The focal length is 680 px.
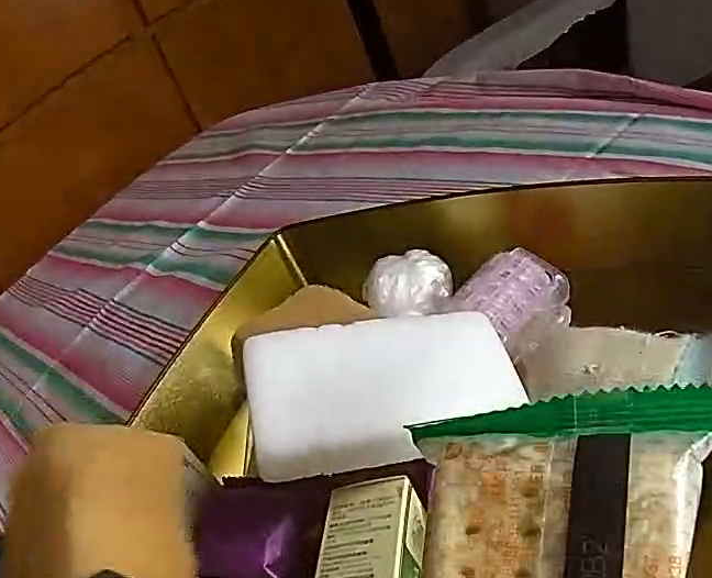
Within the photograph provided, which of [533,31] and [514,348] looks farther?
[533,31]

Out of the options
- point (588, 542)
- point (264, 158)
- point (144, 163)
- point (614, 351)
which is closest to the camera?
point (588, 542)

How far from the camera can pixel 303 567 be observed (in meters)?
0.217

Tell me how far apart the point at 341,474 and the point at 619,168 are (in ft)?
0.907

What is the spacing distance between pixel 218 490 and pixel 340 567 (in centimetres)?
8.2

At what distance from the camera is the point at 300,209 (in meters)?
0.525

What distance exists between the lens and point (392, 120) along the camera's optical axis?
599 millimetres

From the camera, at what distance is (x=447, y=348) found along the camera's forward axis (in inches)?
9.11

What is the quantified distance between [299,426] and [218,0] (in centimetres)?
86.5

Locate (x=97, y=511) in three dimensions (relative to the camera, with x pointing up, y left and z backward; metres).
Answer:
(-0.039, 0.051, -0.119)

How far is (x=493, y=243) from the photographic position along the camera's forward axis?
339mm

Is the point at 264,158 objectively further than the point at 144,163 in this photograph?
No

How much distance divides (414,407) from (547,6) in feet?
2.355

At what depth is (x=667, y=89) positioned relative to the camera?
0.451 m

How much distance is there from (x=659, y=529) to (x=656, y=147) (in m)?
0.365

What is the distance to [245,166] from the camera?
656mm

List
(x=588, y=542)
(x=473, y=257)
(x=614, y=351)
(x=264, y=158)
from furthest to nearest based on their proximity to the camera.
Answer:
(x=264, y=158) > (x=473, y=257) > (x=614, y=351) > (x=588, y=542)

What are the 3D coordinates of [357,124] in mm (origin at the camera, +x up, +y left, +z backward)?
(153, 4, -623)

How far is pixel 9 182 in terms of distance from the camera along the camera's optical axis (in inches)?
30.53

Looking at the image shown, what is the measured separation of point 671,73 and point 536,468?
3.040 feet

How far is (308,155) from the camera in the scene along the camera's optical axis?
2.004ft

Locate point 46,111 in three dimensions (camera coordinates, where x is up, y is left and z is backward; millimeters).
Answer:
(240, 407, -793)

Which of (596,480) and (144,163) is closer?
(596,480)
